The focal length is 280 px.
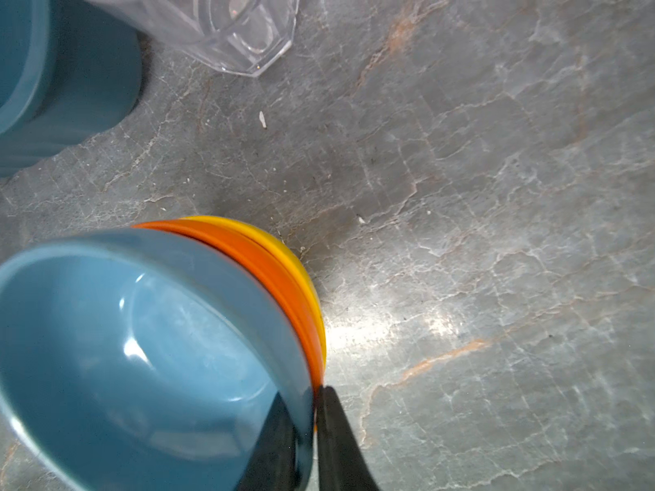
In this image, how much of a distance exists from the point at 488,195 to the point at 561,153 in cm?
3.7

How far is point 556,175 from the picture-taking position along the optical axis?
0.497 feet

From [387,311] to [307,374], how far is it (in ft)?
0.34

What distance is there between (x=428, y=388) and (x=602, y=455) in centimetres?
10.1

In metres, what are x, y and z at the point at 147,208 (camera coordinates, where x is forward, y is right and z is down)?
(0.182, -0.127, -0.025)

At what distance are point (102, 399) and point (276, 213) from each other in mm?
119

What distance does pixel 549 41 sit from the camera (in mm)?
141

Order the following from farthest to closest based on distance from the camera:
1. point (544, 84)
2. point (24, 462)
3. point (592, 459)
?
1. point (24, 462)
2. point (592, 459)
3. point (544, 84)

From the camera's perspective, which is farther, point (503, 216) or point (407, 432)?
point (407, 432)

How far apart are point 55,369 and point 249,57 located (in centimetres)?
16.8

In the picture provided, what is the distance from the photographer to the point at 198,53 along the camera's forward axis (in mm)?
159

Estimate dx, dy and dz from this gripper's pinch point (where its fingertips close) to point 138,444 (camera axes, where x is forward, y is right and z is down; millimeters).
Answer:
(14, -69, 28)

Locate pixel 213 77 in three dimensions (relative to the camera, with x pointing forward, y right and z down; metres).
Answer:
(0.161, -0.070, -0.096)

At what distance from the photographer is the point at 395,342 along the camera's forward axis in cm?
17.9

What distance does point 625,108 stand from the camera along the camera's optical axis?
0.14 m

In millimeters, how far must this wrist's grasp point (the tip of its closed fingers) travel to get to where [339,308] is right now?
87

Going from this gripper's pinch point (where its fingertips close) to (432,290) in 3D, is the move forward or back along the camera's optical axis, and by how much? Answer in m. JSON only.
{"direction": "forward", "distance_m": 0.076}

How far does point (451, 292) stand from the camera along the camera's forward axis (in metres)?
0.17

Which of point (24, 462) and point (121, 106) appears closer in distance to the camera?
point (121, 106)

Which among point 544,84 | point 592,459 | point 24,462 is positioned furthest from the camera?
point 24,462

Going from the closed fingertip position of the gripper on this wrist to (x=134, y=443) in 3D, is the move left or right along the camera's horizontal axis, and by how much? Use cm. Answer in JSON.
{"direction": "left", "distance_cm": 7.1}

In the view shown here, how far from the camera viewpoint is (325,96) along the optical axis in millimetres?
156

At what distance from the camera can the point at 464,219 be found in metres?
0.16

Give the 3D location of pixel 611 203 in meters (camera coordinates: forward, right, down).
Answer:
(0.151, 0.141, -0.020)

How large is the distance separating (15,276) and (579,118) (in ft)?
0.77

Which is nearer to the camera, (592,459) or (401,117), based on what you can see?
(401,117)

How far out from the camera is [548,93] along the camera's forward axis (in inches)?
5.72
